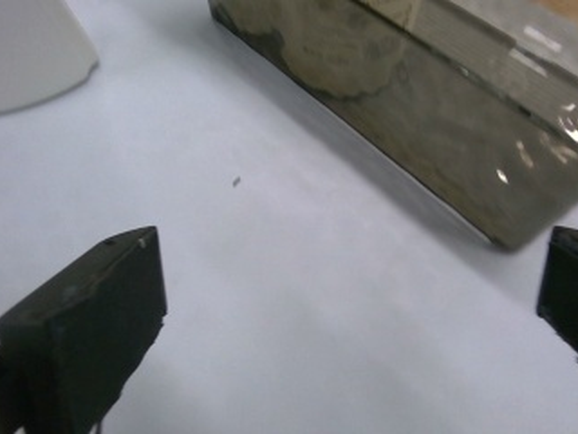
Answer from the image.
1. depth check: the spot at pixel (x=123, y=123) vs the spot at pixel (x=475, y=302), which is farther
the spot at pixel (x=123, y=123)
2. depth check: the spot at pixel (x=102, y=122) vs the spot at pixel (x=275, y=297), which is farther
the spot at pixel (x=102, y=122)
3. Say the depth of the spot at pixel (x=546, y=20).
245 millimetres
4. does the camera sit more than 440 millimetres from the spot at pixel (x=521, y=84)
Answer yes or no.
no
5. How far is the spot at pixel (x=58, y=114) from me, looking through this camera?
242 millimetres
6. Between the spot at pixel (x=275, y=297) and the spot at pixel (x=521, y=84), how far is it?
210 millimetres
